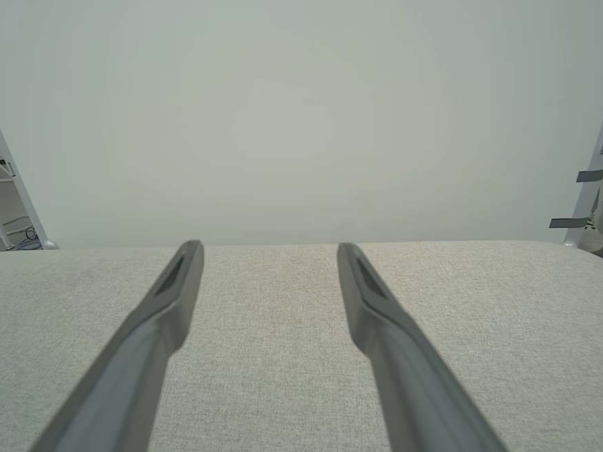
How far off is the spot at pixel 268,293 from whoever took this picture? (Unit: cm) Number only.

38.3

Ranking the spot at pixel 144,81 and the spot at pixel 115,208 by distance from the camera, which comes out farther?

spot at pixel 115,208

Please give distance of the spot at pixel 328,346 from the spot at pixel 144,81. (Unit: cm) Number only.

57.7

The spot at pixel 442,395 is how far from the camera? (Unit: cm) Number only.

6.4

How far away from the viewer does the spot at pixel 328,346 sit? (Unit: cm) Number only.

31.4

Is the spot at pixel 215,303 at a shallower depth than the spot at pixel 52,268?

Yes

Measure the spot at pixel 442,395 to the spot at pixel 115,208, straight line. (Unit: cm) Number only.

81.9

